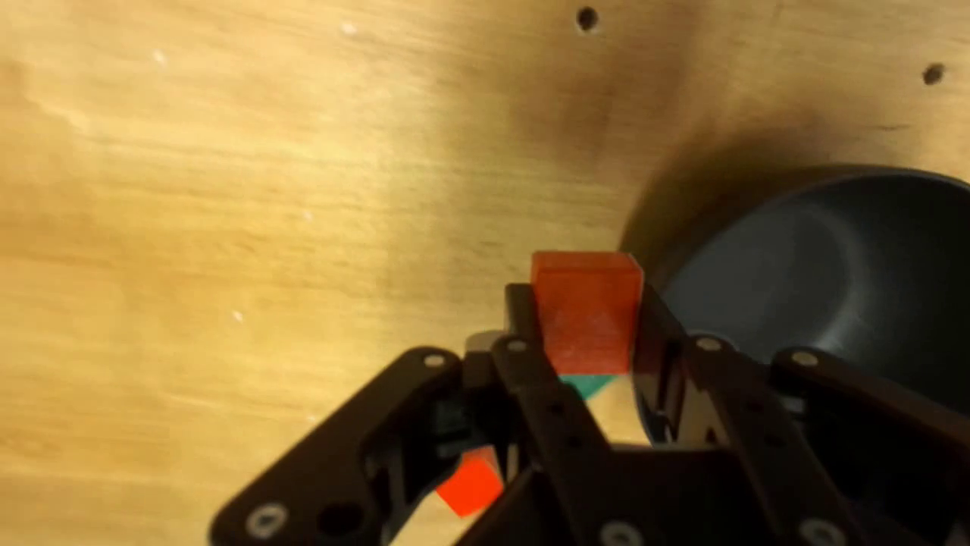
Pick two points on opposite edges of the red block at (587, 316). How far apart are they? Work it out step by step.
Actual size ~ 3.5 cm
Endpoints: (587, 252), (587, 374)
Size in pixels = 374 - 252 = 122 px
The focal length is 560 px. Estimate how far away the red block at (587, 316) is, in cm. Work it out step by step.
Distance = focal length * actual size / size in pixels = 560 * 3.5 / 122 = 16.1 cm
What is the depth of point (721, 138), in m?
0.264
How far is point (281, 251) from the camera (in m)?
0.287
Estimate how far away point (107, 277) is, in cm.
29.2
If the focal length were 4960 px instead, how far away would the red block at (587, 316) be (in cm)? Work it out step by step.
Distance = focal length * actual size / size in pixels = 4960 * 3.5 / 122 = 142.3 cm
